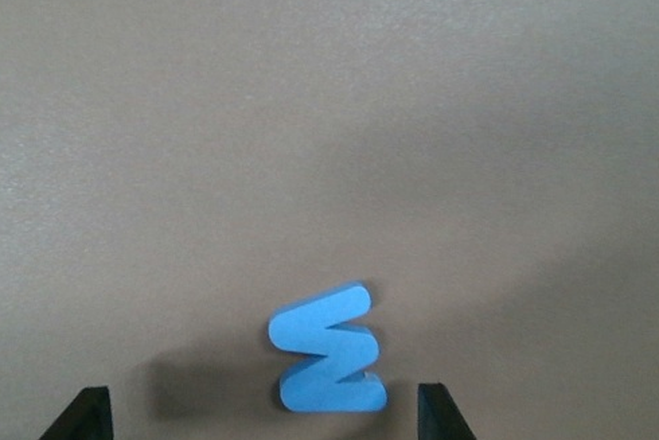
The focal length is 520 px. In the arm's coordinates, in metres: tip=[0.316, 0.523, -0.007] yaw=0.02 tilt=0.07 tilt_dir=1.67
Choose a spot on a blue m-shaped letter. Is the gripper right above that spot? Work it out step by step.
Blue m-shaped letter: at (331, 381)
Where the gripper would land: (265, 392)
Offset right in the picture ≈ 0.020 m
Offset up in the picture ≈ 0.005 m
Picture right, in the arm's axes = (cos(yaw), sin(yaw)) = (cos(0.02), sin(0.02)) = (1.000, 0.020)
Picture up, in the arm's axes = (-sin(yaw), cos(yaw)) = (-0.020, 1.000)
Move = offset right × picture right + offset up × picture up = 0.020 × (1.000, 0.020) + 0.005 × (-0.020, 1.000) = (0.020, 0.005) m
Goal = tip + move = (0.316, 0.523) + (0.020, 0.005) = (0.336, 0.528) m
Distance to move = √(0.020² + 0.005²) = 0.021 m
Lined up (within 0.02 m)? 0.021 ≥ 0.02, so no
